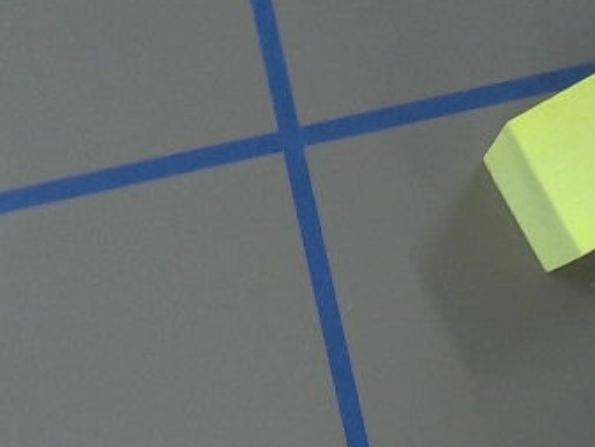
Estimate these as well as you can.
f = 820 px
Q1. At what distance from the camera does the point at (572,324) appear?
[a] 38.2 centimetres
[b] 25.2 centimetres
A1. [a] 38.2 centimetres

Q2. Give me the depth of the point at (41,166).
[a] 8.5 centimetres
[b] 18.6 centimetres
[c] 3.9 centimetres
[d] 40.7 centimetres
A2. [d] 40.7 centimetres

Q3. Estimate the distance between the camera and the point at (516,53).
[a] 40.4 centimetres
[b] 26.3 centimetres
A3. [a] 40.4 centimetres

Q4. i need the depth for the point at (73,297)
[a] 24.7 centimetres
[b] 39.6 centimetres
A4. [b] 39.6 centimetres

Q5. What is the distance between the camera and the point at (29,257)?
[a] 40.0 centimetres
[b] 167.7 centimetres
[c] 19.6 centimetres
[d] 81.9 centimetres
A5. [a] 40.0 centimetres

